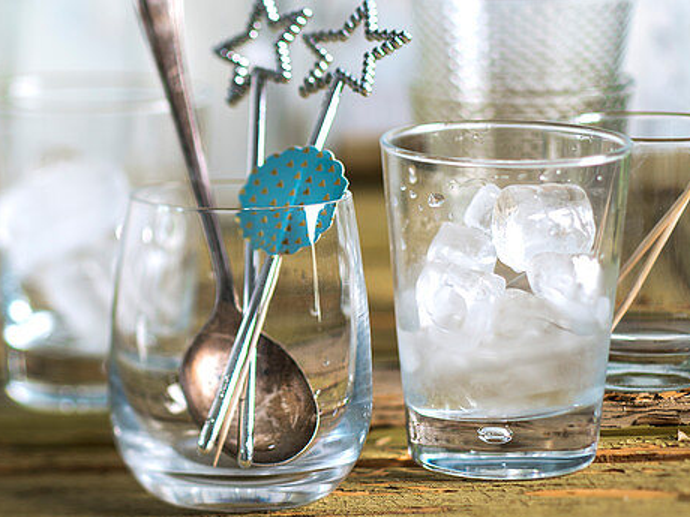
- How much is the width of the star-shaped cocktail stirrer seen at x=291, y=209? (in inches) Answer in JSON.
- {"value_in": 1.0}
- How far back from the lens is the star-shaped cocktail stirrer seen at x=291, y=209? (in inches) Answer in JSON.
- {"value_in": 26.3}
